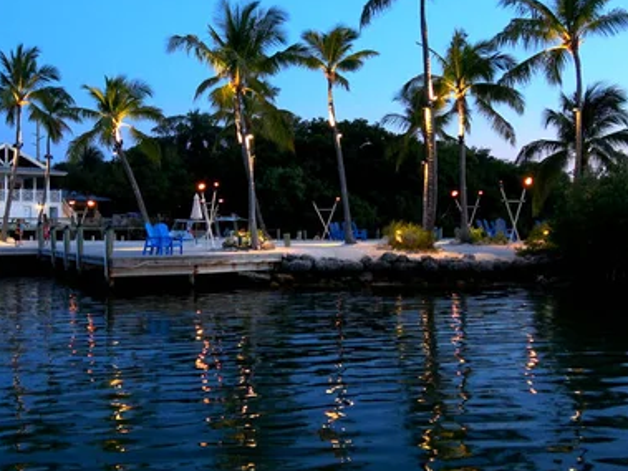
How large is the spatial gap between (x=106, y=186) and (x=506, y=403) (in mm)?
50524

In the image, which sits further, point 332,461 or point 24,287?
point 24,287

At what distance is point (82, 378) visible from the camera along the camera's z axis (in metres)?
9.98

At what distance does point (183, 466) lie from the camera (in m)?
6.35

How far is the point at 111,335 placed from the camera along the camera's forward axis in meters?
14.0

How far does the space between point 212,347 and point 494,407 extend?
5.54 m

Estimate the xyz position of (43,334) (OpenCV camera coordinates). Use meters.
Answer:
(-5.02, 1.84, 14.16)

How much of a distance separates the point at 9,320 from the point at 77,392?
788 centimetres

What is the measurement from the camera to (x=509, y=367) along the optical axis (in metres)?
11.0

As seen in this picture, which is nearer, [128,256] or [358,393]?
[358,393]

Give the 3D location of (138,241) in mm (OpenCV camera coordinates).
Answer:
(-9667, 326, 42260)

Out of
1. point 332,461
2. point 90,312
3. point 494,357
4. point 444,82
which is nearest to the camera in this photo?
point 332,461

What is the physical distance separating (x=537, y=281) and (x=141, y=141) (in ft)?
64.1

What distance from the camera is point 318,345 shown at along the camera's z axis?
12.9m

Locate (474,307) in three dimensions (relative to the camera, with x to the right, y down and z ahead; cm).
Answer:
(378, 170, 1885)

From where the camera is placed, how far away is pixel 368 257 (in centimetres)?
2562

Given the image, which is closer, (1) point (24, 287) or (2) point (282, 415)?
(2) point (282, 415)

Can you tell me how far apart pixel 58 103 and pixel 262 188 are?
42.3 ft

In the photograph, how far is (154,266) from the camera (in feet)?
74.8

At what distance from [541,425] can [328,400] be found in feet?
7.42

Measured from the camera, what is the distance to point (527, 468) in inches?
255

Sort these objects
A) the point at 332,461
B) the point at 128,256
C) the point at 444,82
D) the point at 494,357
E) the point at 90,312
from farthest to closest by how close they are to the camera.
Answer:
the point at 444,82, the point at 128,256, the point at 90,312, the point at 494,357, the point at 332,461

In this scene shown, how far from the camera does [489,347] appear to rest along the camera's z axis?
12793 mm
